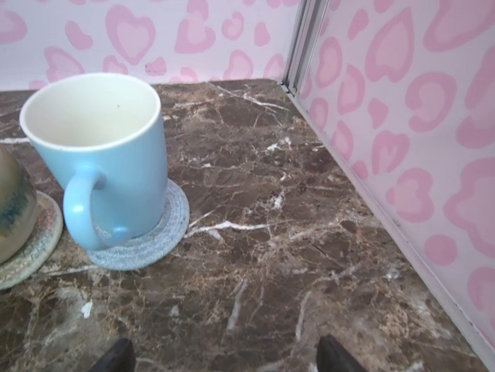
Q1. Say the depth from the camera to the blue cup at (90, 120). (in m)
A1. The blue cup at (90, 120) sits about 0.19 m away.

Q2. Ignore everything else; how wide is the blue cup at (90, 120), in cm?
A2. About 7 cm.

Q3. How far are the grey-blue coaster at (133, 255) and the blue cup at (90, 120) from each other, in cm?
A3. My estimate is 11 cm.

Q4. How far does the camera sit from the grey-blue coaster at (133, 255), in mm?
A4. Roughly 209 mm.

